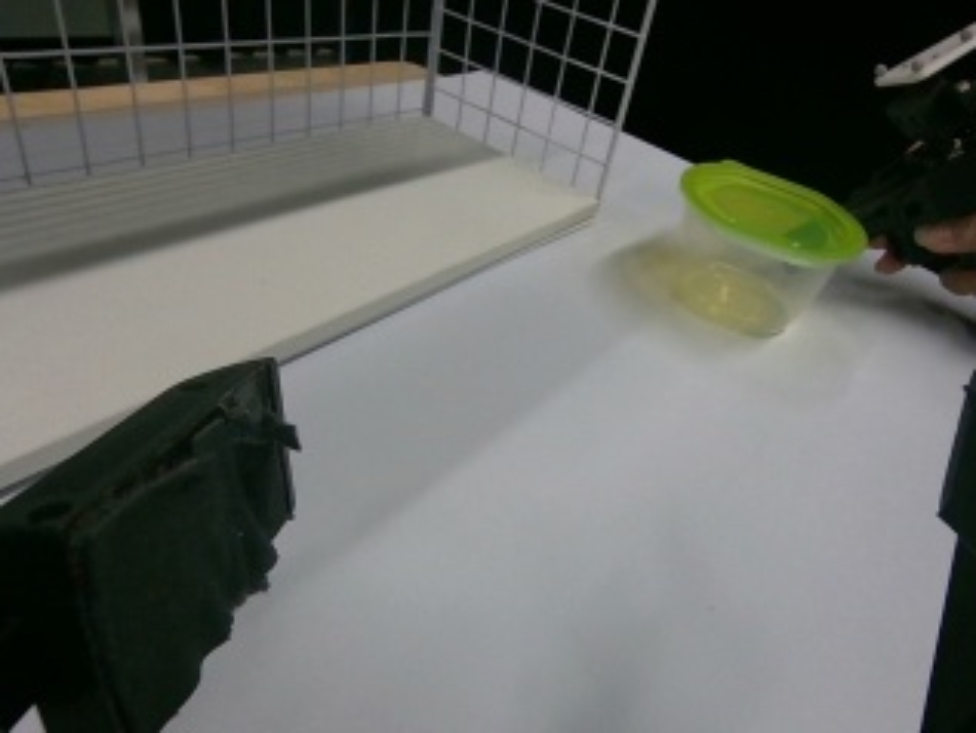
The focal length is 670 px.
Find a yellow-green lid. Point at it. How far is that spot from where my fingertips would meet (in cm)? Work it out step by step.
Where the fingertips would meet: at (614, 375), depth ≈ 11.2 cm
Yellow-green lid: at (768, 210), depth ≈ 39.7 cm
Ahead = object depth - fingertip depth = 39.7 - 11.2 = 28.5 cm
Right of the fingertips ≈ 11.7 cm
Down from the fingertips ≈ -9.3 cm
Distance = √(ahead² + right² + down²) = √(28.5² + 11.7² + (-9.3)²) = 32.2 cm
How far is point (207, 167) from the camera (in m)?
0.349
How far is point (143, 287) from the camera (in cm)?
26.3
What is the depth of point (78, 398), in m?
0.215
